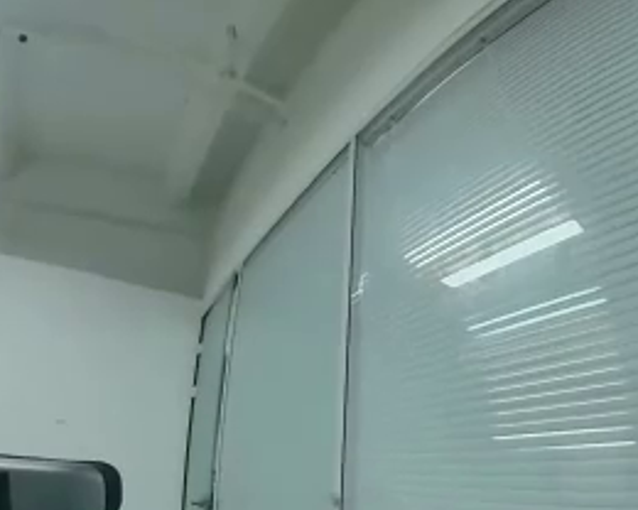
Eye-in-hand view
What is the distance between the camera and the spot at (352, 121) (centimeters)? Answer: 150.3 cm.
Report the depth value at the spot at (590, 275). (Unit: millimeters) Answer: Depth: 511 mm.
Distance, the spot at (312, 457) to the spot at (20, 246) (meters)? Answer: Just about 3.000 m.
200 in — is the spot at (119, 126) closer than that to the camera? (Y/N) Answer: Y
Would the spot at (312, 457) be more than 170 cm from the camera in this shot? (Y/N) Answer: N
